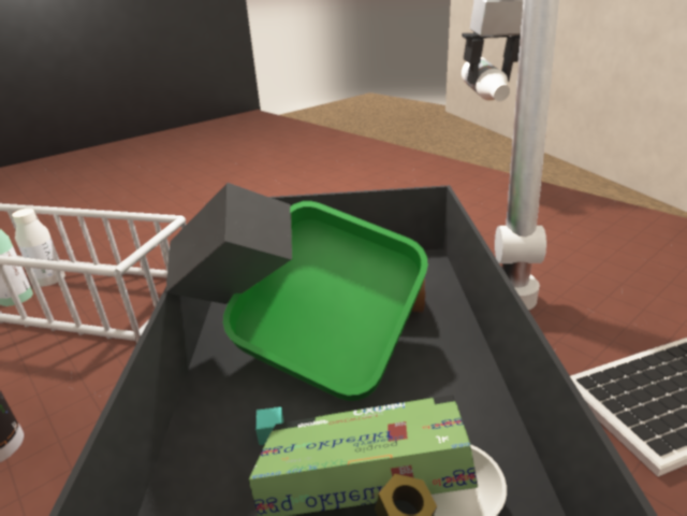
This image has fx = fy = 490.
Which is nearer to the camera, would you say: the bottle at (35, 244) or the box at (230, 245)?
The box
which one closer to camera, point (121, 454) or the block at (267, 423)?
Point (121, 454)
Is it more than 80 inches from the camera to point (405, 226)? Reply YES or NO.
NO
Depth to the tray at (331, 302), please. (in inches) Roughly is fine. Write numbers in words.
Twenty-four inches
